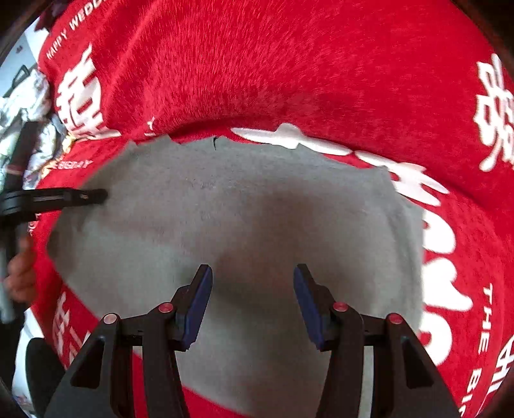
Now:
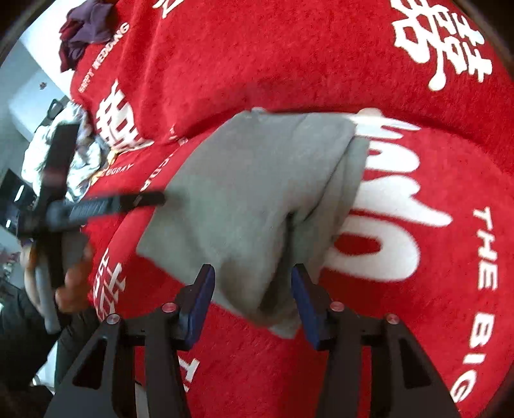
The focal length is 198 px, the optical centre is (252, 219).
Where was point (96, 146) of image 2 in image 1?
[51, 128]
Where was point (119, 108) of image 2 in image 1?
[86, 84]
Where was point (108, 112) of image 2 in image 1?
[71, 87]
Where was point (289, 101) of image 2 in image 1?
[342, 132]
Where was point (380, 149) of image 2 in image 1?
[426, 219]
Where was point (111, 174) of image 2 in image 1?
[66, 168]
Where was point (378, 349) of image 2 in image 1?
on the gripper
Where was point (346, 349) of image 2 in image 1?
on the gripper
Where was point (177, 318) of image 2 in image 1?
on the gripper
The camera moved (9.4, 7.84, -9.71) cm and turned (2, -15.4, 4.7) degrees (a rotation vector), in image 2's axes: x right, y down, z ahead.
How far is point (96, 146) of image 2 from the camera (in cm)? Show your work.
In image 1: (51, 128)
Lens distortion: too large to triangulate
Depth by eye ≈ 62.1 cm
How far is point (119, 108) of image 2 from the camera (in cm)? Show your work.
In image 1: (86, 84)
Lens distortion: too large to triangulate
Depth by eye ≈ 44.8 cm
